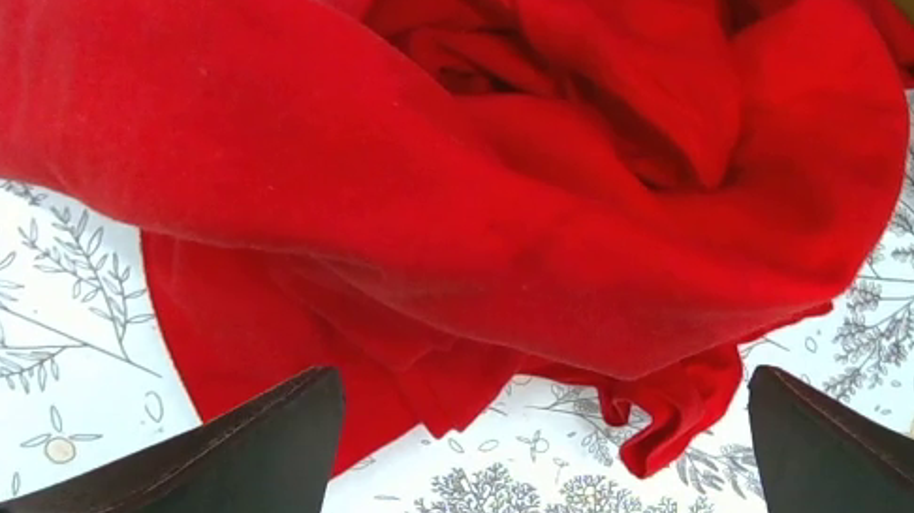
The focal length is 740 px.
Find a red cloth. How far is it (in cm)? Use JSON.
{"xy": [593, 156], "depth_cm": 17.6}
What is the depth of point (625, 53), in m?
0.185
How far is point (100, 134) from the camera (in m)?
0.158
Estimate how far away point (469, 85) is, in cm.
21.8
